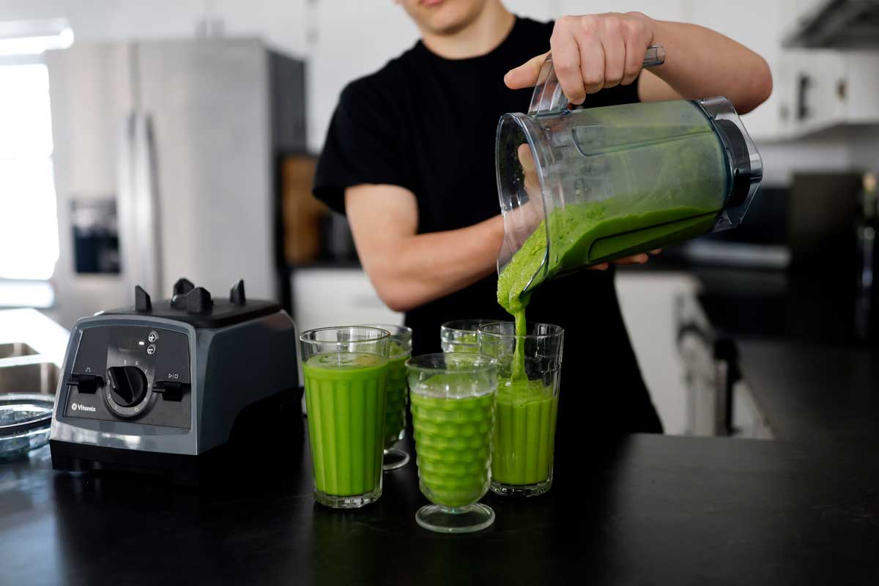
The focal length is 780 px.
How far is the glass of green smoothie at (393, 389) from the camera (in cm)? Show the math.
Edges: (389, 324), (403, 466)
Actual span ≈ 17.2 cm
Span in the image = √((403 − 389)² + (466 − 324)²) = 143 px
Depth = focal length × actual span ÷ span in the image = 780 × 17.2 ÷ 143 = 93.8 cm
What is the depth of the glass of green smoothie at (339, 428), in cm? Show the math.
Edges: (344, 326), (344, 509)
Actual span ≈ 19.0 cm
Span in the image = 509 − 326 = 183 px
Depth = focal length × actual span ÷ span in the image = 780 × 19.0 ÷ 183 = 81.0 cm
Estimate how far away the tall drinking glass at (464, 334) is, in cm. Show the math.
Edges: (442, 350), (495, 321)
Actual span ≈ 6.9 cm
Span in the image = √((495 − 442)² + (350 − 321)²) = 60 px
Depth = focal length × actual span ÷ span in the image = 780 × 6.9 ÷ 60 = 89.7 cm
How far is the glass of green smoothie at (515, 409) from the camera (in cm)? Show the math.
Edges: (512, 322), (507, 495)
Actual span ≈ 18.3 cm
Span in the image = √((512 − 507)² + (495 − 322)²) = 173 px
Depth = focal length × actual span ÷ span in the image = 780 × 18.3 ÷ 173 = 82.5 cm
